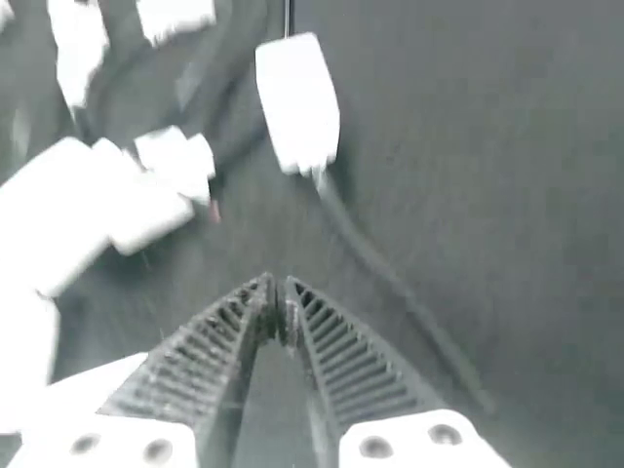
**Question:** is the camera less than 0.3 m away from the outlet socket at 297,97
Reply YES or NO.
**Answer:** YES

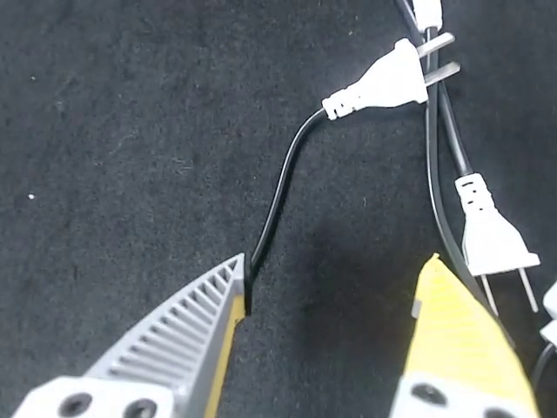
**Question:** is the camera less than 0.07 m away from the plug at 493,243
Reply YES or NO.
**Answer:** NO

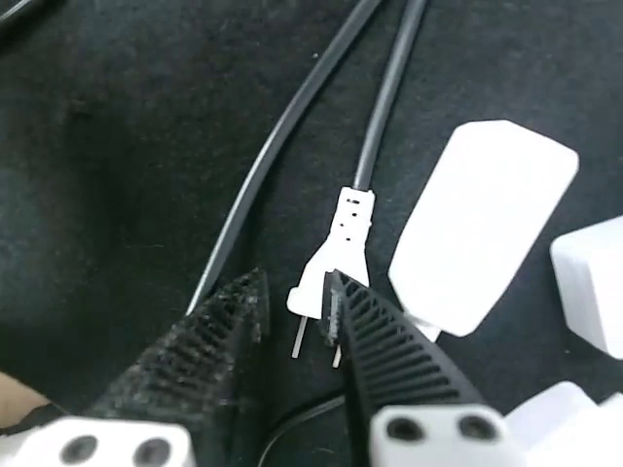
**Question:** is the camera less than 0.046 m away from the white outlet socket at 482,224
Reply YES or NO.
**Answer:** NO

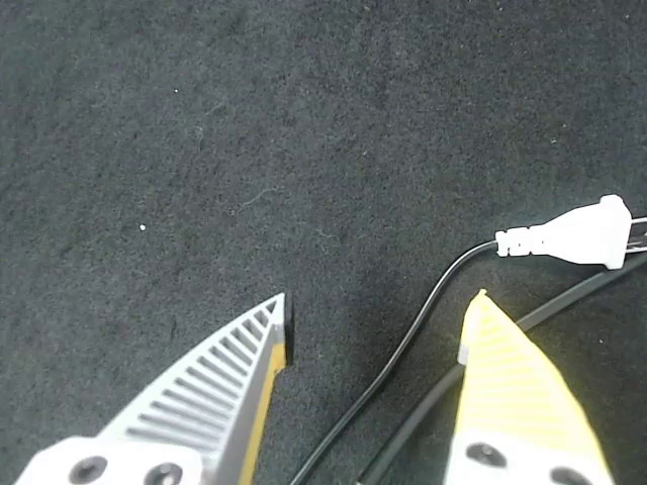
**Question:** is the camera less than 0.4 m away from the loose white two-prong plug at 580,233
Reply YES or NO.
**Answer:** YES

